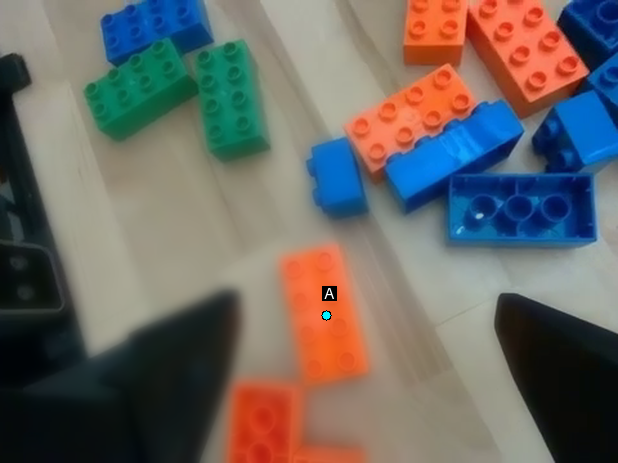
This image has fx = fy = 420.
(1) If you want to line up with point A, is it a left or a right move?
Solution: Left.
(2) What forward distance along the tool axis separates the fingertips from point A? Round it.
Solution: 8cm.
